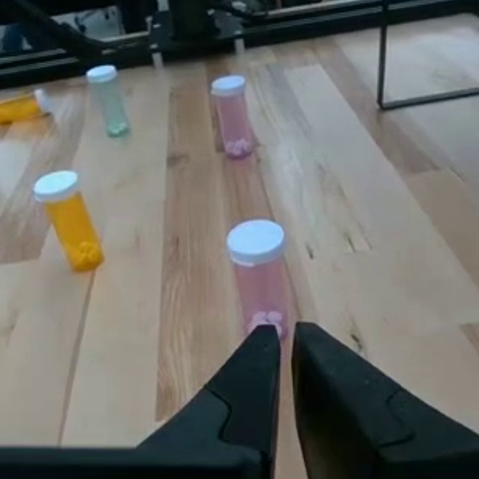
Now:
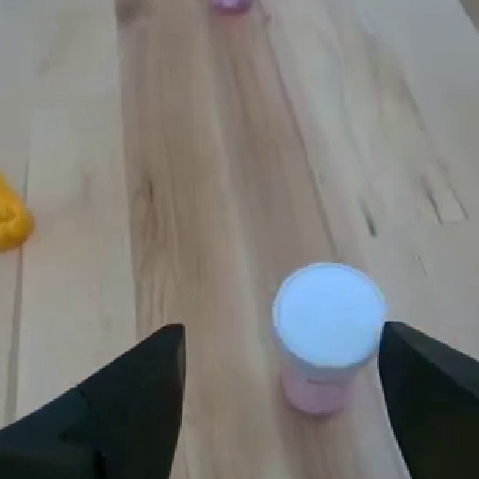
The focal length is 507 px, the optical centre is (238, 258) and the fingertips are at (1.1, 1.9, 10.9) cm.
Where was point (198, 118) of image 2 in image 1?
[210, 208]
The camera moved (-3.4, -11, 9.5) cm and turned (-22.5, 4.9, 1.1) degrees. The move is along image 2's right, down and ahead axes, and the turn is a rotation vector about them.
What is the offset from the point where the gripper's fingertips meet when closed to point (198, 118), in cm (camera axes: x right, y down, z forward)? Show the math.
In image 1: (210, 208)
Lens distortion: small
With the camera's turn undone = (210, 208) rotated by (22.5, -4.9, -1.1) degrees = (156, -14)
Shift in y = -14 - 118 = -132 px
Pixels from centre = -14 - 258 = -272 px
Depth = (focal length * move down - pixels from centre * move ahead) / shift = (507 * (-11) - (-272) * 9.5) / (-132) = (-5577 - (-2584)) / (-132) = -2993 / (-132) = 22.7 cm
Right of the camera = (x - centre x) * depth / focal length = (198 - 238) * 22.7 / 507 = -1.8 cm
Down from the camera = (y - centre y) * depth / focal length = (118 - 258) * 22.7 / 507 = -6.3 cm
From the fingertips = (right, down, depth) - fingertips = (-1.8, -6.3, 22.7) - (1.1, 1.9, 10.9) = (-2.9, -8.2, 11.8) cm
Is that point where the fingertips would close? no
